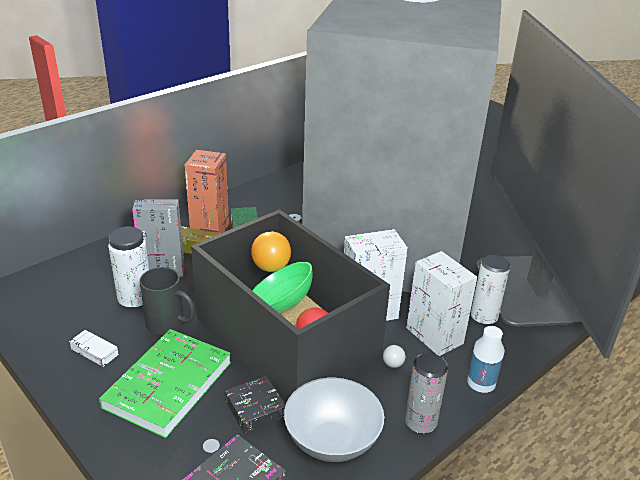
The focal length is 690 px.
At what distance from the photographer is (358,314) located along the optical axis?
113.3 centimetres

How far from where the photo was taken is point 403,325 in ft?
4.36

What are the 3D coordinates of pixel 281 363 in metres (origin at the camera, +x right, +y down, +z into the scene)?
(-0.062, 0.200, 1.121)

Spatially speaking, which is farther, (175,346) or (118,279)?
(118,279)

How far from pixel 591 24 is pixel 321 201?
13.917ft

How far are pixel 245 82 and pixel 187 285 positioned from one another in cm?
51.4

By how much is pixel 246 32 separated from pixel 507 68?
182.6 centimetres

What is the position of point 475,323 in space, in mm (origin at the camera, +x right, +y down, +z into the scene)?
(302, 162, 1342)

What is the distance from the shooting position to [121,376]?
1194mm

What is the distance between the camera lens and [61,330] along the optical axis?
4.214 ft

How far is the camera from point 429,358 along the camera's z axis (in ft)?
3.50

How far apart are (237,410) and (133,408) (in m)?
0.17

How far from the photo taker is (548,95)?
4.261 ft

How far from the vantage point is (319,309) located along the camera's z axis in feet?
3.79

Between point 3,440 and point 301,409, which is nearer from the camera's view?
point 301,409

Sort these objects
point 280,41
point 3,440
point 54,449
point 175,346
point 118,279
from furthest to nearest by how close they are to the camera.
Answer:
point 280,41 → point 54,449 → point 3,440 → point 118,279 → point 175,346

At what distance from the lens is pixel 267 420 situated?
1113mm
